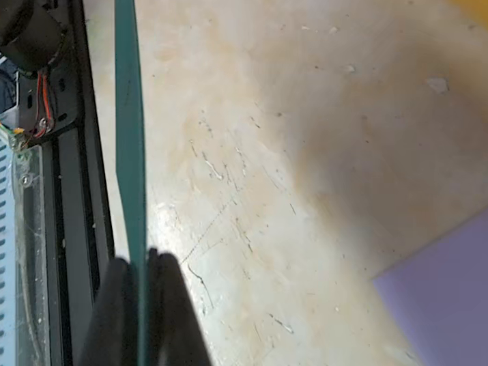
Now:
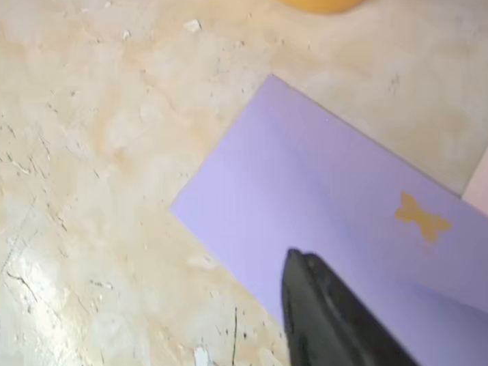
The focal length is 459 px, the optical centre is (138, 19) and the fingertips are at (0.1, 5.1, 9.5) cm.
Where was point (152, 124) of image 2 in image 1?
[366, 180]
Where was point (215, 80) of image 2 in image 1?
[457, 159]
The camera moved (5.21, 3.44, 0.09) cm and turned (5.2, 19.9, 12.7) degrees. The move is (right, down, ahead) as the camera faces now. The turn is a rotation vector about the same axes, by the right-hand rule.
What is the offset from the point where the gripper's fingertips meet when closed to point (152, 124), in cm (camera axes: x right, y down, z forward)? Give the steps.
Same point in image 1: (366, 180)
Lens distortion: small
Corrected for the turn = (366, 180) rotated by (-5.2, -19.9, -12.7) degrees = (226, 174)
Parallax in x = 226 − 152 = 74 px
Pixels from centre = 226 − 138 = 88 px
Depth = (focal length × move right − pixels from centre × move ahead) ÷ parallax = (459 × 5.21 − 88 × 0.09) ÷ 74 = (2391.39 − 7.92) ÷ 74 = 2383.47 ÷ 74 = 32.2 cm
Right of the camera ≈ 1.0 cm
Down from the camera ≈ 6.8 cm
From the fingertips = (right, down, depth) − fingertips = (1.0, 6.8, 32.2) − (0.1, 5.1, 9.5) = (0.9, 1.7, 22.7) cm
Between the fingers? no
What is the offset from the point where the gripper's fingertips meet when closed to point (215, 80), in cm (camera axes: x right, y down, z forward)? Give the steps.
Same point in image 1: (457, 159)
Lens distortion: small
Corrected for the turn = (457, 159) rotated by (-5.2, -19.9, -12.7) degrees = (288, 131)
Parallax in x = 288 − 215 = 73 px
Pixels from centre = 288 − 138 = 150 px
Depth = (focal length × move right − pixels from centre × move ahead) ÷ parallax = (459 × 5.21 − 150 × 0.09) ÷ 73 = (2391.39 − 13.5) ÷ 73 = 2377.89 ÷ 73 = 32.6 cm
Right of the camera ≈ 5.5 cm
Down from the camera ≈ 4.0 cm
From the fingertips = (right, down, depth) − fingertips = (5.5, 4.0, 32.6) − (0.1, 5.1, 9.5) = (5.4, -1.1, 23.1) cm
Between the fingers? no
